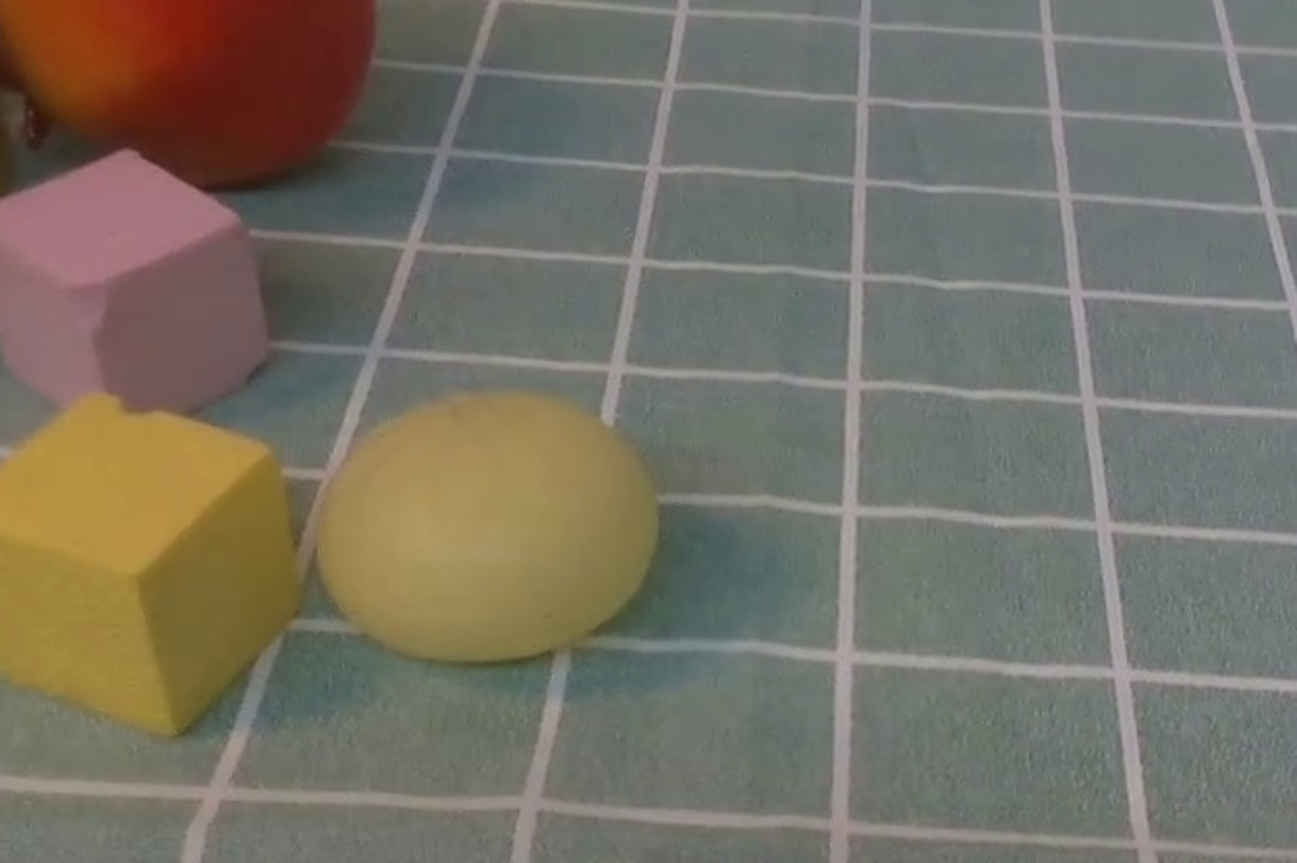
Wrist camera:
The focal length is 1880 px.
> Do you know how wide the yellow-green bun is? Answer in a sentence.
I'd put it at 5.5 cm.
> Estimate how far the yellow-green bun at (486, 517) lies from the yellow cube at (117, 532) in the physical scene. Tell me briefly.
Roughly 5.5 cm.
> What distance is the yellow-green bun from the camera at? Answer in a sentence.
I'd say 29.9 cm.
